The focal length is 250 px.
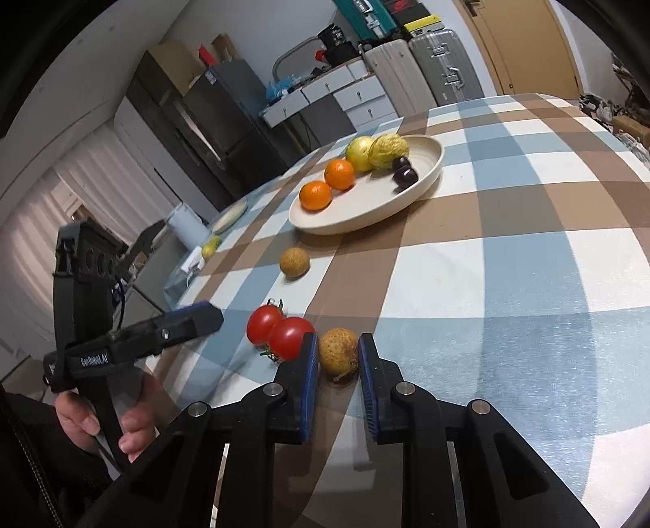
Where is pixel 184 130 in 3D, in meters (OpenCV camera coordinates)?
(-1.778, -1.763, 2.111)

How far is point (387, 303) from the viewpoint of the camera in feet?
0.546

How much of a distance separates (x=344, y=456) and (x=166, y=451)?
0.094 metres

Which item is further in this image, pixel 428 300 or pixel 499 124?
pixel 499 124

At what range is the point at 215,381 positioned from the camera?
20.3 centimetres

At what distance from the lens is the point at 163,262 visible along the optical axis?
115.2cm

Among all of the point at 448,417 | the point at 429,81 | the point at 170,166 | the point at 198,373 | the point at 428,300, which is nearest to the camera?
the point at 448,417

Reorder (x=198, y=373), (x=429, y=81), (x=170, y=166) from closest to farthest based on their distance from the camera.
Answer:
(x=198, y=373), (x=429, y=81), (x=170, y=166)

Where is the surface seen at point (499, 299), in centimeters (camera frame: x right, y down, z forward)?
(9.5, 1.1, 12.2)

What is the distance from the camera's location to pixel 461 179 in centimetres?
21.6

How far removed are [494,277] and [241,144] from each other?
8.576 feet

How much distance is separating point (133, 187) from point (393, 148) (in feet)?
11.419

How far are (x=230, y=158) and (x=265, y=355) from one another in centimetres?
276.2

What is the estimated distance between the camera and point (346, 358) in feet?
0.408

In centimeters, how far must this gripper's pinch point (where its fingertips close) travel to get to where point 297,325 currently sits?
3.2

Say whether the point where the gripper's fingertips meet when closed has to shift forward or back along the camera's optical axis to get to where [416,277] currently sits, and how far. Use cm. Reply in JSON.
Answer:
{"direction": "forward", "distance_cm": 3.9}

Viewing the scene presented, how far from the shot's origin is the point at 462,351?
117 mm

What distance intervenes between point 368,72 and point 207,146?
1897mm

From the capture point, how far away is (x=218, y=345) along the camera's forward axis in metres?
0.240

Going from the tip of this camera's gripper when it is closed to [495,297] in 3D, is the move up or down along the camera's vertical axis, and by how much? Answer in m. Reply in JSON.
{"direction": "up", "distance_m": 0.027}

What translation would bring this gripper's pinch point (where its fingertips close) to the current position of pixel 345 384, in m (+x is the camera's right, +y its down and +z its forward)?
(0.004, 0.025, 0.010)

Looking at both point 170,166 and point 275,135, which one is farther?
point 170,166

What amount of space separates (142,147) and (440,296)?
149.20 inches

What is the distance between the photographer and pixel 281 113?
1.798 m

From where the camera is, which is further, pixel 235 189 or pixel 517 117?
pixel 235 189

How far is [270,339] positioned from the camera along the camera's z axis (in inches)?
5.87

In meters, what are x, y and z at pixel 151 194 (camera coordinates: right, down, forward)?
(-2.448, -1.139, 2.471)
